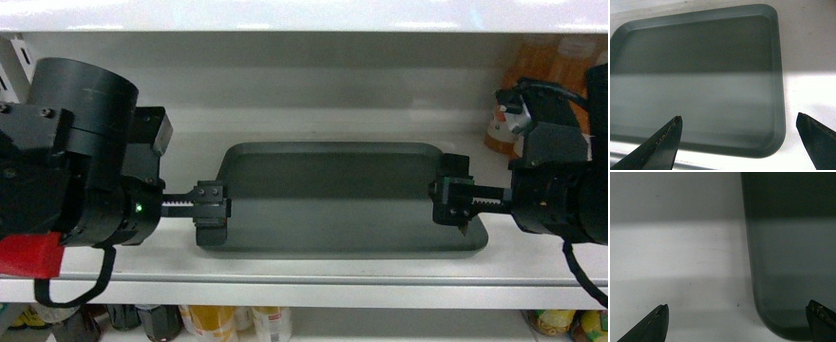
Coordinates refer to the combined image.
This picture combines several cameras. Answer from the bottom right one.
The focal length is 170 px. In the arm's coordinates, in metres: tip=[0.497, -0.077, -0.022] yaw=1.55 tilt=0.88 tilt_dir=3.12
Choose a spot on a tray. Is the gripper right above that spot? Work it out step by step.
Tray: pixel (793, 249)
Where the gripper would land: (732, 315)
Offset right in the image ≈ 0.052 m
Offset up in the image ≈ 0.051 m
Image right, in the arm's axes = (cos(yaw), sin(yaw)) = (cos(1.55), sin(1.55)) = (0.021, 1.000)
Image up, in the arm's axes = (-sin(yaw), cos(yaw)) = (-1.000, 0.021)
Move = offset right × image right + offset up × image up = 0.052 × (0.021, 1.000) + 0.051 × (-1.000, 0.021) = (-0.050, 0.053) m
Target = tip + move = (0.497, -0.077) + (-0.050, 0.053) = (0.447, -0.024) m
Length of the move = √((-0.050)² + 0.053²) = 0.073 m
Lined up (within 0.02 m)? 0.073 ≥ 0.02, so no
